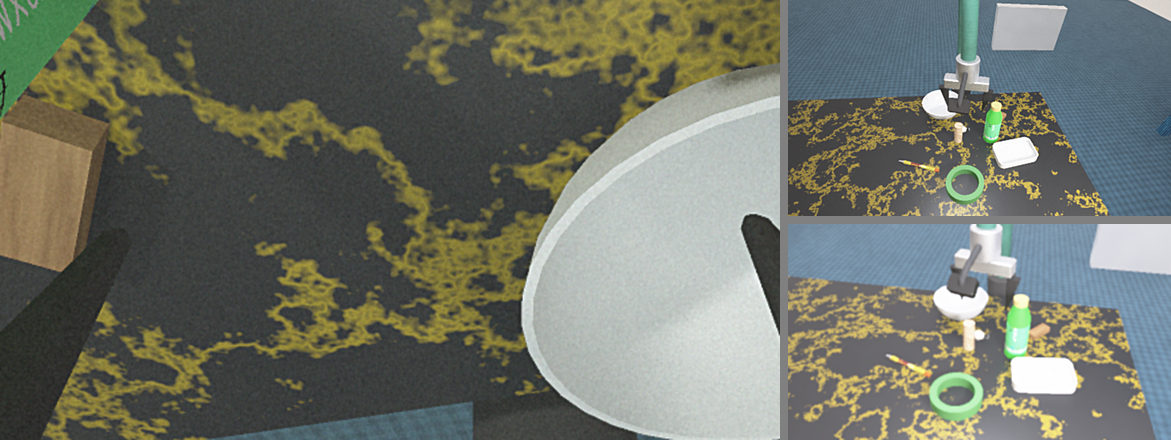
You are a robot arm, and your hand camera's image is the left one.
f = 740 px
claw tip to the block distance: 15.3 centimetres.
